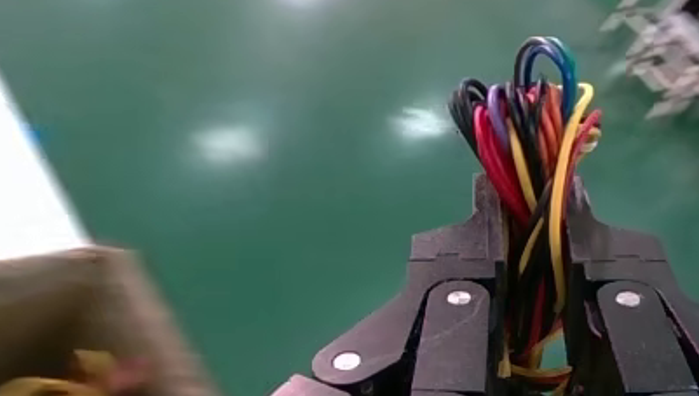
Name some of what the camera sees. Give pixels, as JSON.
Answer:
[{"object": "wires", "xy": [525, 126]}]

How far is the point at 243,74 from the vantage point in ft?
7.610

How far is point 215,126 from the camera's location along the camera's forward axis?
6.901 feet

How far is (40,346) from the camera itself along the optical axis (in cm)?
48.4

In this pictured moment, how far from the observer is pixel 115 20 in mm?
2246

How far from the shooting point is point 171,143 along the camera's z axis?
1989 millimetres

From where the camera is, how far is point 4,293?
447 mm

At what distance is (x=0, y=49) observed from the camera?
6.482 ft

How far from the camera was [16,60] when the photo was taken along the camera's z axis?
197.2 centimetres
